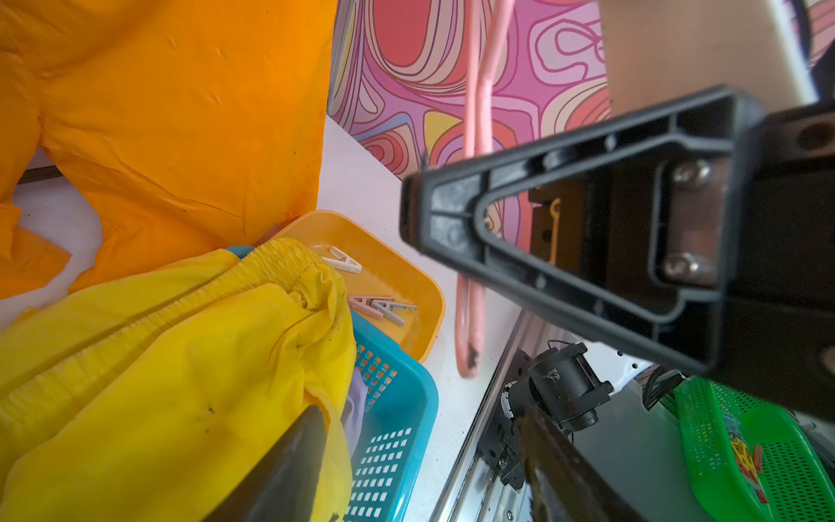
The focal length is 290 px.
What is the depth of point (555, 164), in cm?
7.0
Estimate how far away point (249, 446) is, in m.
0.168
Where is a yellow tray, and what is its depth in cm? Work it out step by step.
Location: (389, 276)
Edges: (353, 294), (392, 249)
Size in the image = √((392 − 353)² + (294 − 249)²) = 60 px
Physical size ≈ 9.0 cm
Depth = focal length × physical size / size in the image = 290 × 9.0 / 60 = 43.5 cm
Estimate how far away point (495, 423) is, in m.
0.417
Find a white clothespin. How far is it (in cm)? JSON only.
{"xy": [349, 263], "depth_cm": 47.1}
